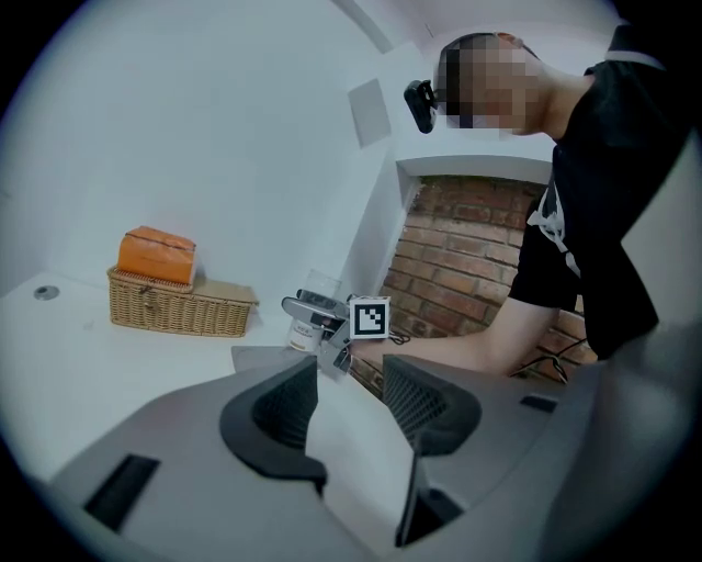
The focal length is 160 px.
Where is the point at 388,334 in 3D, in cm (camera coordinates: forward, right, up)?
(26.6, 6.3, -9.2)

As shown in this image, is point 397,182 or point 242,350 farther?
point 397,182

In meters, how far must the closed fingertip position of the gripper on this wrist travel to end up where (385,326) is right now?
0.163

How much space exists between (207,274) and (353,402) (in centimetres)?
46.7

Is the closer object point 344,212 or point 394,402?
point 394,402

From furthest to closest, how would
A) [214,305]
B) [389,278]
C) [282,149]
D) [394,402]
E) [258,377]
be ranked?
[389,278] > [282,149] > [214,305] > [394,402] > [258,377]

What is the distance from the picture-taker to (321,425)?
0.707 ft

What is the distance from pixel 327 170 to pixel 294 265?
1.128 ft

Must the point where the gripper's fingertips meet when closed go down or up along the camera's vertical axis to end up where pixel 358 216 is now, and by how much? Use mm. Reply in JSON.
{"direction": "up", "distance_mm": 246}

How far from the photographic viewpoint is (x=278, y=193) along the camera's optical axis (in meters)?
0.428

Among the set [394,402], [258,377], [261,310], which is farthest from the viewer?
[261,310]

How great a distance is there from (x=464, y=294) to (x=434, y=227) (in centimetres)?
24.5

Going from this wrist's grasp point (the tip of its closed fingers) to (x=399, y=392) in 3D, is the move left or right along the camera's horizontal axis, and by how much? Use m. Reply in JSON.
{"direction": "right", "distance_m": 0.019}

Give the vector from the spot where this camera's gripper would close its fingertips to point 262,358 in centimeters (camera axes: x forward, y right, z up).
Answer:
(19.5, -19.3, -11.3)

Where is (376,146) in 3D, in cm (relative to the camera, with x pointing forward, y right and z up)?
(50.9, 9.5, 48.9)

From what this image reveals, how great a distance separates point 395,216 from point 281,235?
40.1cm

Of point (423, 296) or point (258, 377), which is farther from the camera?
point (423, 296)

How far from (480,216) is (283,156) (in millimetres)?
625

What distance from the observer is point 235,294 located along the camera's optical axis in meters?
0.344

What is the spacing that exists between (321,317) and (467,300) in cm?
40.8

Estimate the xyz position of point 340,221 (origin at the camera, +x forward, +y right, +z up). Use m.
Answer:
(0.540, -0.035, 0.197)

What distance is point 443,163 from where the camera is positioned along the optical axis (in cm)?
41.6

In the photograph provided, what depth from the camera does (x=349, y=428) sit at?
0.223 metres

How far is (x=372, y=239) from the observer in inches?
21.01

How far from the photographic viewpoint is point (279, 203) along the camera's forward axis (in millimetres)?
440

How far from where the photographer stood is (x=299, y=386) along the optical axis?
2.87 inches

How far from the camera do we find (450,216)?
0.490m
